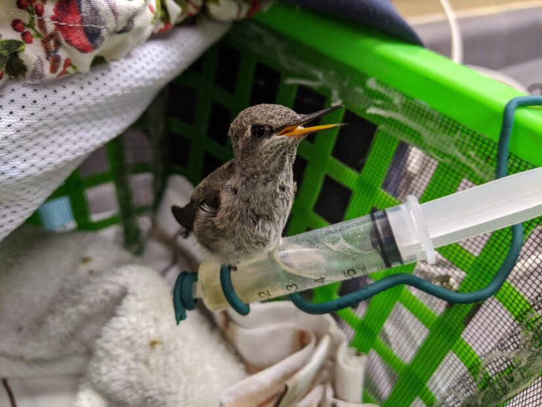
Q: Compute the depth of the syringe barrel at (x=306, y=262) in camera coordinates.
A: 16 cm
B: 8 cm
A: A
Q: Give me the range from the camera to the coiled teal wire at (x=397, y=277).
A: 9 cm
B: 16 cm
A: B
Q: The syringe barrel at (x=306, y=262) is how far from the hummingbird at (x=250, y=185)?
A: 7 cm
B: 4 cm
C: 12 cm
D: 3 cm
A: D
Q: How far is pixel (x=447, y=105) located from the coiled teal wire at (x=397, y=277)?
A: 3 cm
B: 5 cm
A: B
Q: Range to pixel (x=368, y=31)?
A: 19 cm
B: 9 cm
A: A
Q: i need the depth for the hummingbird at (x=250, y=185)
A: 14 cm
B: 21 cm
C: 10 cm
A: A
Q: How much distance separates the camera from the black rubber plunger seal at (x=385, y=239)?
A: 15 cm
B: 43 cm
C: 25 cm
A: A
